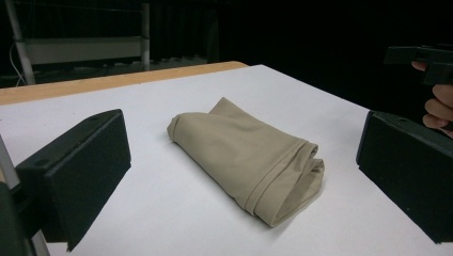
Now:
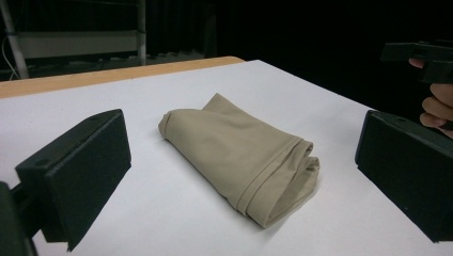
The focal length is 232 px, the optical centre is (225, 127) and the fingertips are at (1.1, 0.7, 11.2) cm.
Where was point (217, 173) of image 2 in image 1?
[225, 174]
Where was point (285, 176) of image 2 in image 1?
[291, 177]
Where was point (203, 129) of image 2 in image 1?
[211, 132]
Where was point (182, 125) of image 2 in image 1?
[190, 128]
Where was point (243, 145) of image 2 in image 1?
[250, 147]
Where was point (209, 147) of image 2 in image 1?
[217, 149]
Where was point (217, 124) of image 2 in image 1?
[224, 127]
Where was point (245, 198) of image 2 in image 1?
[253, 199]
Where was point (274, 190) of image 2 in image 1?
[280, 190]
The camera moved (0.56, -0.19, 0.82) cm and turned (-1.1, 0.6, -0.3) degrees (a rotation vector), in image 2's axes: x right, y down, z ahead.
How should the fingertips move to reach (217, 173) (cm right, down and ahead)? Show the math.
Same point in image 1: (225, 174)
Lens distortion: small
Corrected for the turn = (225, 174) rotated by (1.1, -0.6, 0.3) degrees = (222, 169)
Parallax in x = 222 − 217 = 5 px, too small to triangulate
Depth by eye ≈ 23.7 cm
Right of the camera = (x − centre x) × depth / focal length = (217 − 225) × 23.7 / 232 = -0.8 cm
Down from the camera = (y − centre y) × depth / focal length = (173 − 127) × 23.7 / 232 = 4.7 cm
Offset = (right, down, depth) − fingertips = (-0.8, 4.7, 23.7) − (1.1, 0.7, 11.2) = (-1.9, 4.0, 12.5) cm
Between the fingers? no
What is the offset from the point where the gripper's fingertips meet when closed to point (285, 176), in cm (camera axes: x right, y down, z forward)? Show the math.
Same point in image 1: (291, 177)
Lens distortion: small
Corrected for the turn = (291, 177) rotated by (1.1, -0.6, 0.3) degrees = (288, 173)
Parallax in x = 288 − 285 = 3 px, too small to triangulate
Depth by eye ≈ 23.0 cm
Right of the camera = (x − centre x) × depth / focal length = (285 − 225) × 23.0 / 232 = 5.9 cm
Down from the camera = (y − centre y) × depth / focal length = (176 − 127) × 23.0 / 232 = 4.9 cm
Offset = (right, down, depth) − fingertips = (5.9, 4.9, 23.0) − (1.1, 0.7, 11.2) = (4.8, 4.2, 11.8) cm
Between the fingers? no
